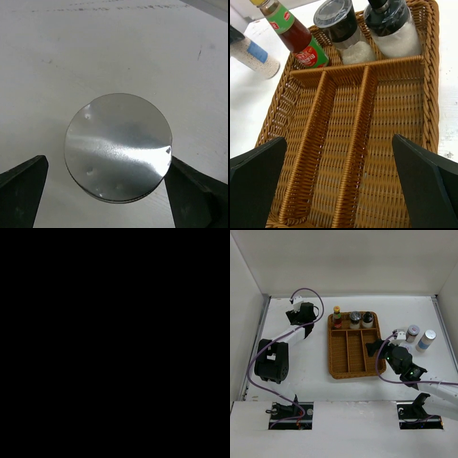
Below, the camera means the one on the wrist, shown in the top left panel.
Give me the fingertip distance to the silver-lidded jar located at (118, 145).
1.3 inches.
